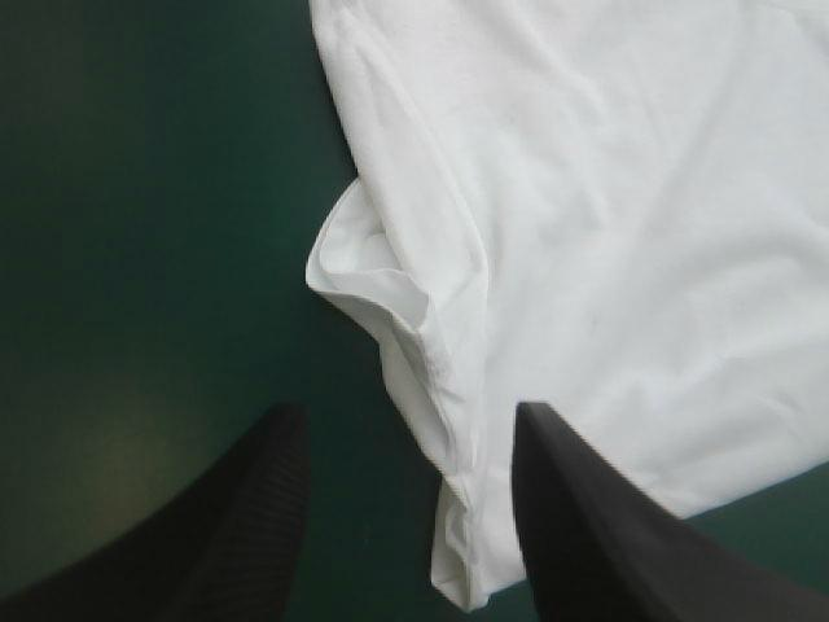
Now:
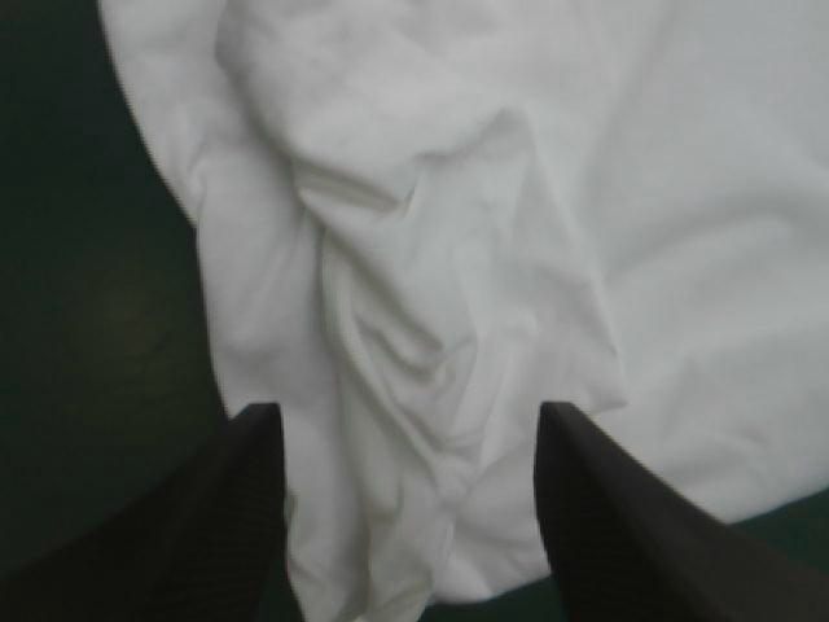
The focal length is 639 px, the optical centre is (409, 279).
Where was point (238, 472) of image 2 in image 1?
on the gripper
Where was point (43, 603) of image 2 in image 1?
on the gripper
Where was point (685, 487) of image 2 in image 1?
[741, 443]
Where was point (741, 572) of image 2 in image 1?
on the gripper
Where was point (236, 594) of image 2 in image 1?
on the gripper
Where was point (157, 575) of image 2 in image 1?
on the gripper
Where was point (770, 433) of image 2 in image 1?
[802, 401]
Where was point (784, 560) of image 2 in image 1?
on the gripper
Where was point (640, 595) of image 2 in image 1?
on the gripper
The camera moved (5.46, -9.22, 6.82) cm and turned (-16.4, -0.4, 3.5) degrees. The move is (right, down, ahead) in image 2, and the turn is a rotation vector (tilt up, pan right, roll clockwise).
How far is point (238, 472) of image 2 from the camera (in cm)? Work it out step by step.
Match in image 1: it moves with the camera, so can't triangulate
Depth by eye: about 9.2 cm
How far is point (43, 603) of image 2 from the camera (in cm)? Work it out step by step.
Match in image 1: it moves with the camera, so can't triangulate
Depth by eye: about 6.0 cm
